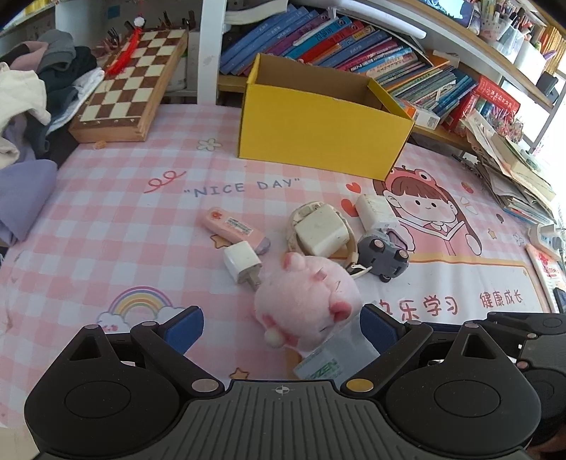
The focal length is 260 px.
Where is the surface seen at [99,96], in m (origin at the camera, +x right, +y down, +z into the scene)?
(-0.318, -0.256, 0.317)

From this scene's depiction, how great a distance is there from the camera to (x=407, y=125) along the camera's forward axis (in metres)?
0.318

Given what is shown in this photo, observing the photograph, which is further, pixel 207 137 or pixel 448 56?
pixel 448 56

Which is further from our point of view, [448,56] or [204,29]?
[448,56]

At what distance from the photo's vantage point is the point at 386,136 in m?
0.335

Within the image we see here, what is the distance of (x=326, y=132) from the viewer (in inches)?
13.19

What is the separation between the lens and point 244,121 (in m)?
0.321

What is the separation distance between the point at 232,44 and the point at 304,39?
0.158 meters

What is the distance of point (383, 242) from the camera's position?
0.261m

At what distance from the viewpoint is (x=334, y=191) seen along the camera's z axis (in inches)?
14.29

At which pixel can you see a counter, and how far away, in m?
[106, 219], 0.262 m

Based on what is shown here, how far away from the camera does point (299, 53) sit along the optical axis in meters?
0.461

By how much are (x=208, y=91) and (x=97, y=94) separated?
222mm

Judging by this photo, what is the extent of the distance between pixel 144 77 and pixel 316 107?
0.302 m

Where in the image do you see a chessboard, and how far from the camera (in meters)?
(134, 88), 0.331 meters

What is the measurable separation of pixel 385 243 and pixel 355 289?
0.121 m

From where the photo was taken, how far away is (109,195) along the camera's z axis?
28.5 centimetres

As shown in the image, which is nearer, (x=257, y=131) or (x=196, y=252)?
(x=196, y=252)

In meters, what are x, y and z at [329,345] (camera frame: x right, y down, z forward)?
(0.028, 0.061, 0.152)
